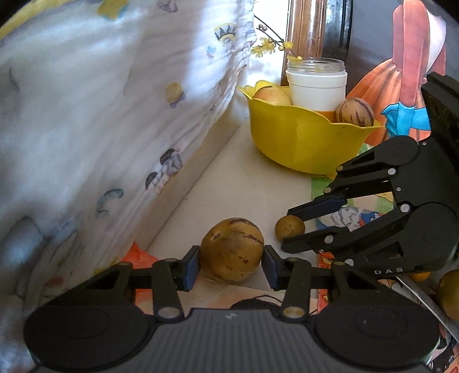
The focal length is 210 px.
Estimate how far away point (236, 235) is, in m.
0.138
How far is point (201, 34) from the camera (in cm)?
12.6
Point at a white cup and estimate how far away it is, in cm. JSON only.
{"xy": [317, 89], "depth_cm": 21.9}
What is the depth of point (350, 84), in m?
0.508
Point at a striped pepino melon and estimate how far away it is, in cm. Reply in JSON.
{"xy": [231, 249], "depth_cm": 13.2}
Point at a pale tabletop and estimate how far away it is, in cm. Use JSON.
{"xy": [229, 184], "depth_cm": 25.7}
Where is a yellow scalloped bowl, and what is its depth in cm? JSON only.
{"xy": [301, 138], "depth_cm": 23.2}
